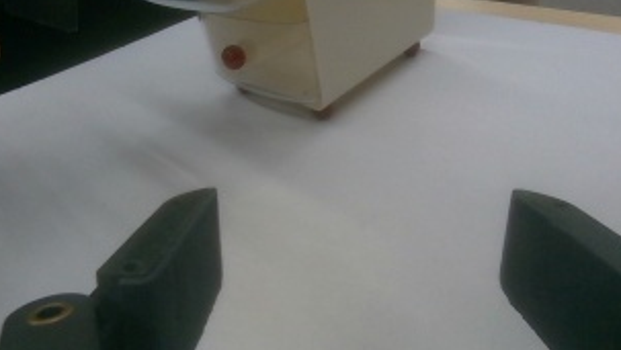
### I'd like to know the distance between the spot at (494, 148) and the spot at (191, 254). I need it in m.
~0.253 m.

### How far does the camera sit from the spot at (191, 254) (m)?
~0.083 m.

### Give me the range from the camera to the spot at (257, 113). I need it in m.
~0.368 m.

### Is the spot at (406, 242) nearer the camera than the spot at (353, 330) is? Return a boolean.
False

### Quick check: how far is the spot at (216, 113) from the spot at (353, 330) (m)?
~0.237 m.

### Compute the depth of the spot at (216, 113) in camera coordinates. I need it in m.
~0.378 m.

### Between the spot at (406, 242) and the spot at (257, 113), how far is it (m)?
~0.183 m.

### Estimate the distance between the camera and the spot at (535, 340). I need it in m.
~0.184 m.

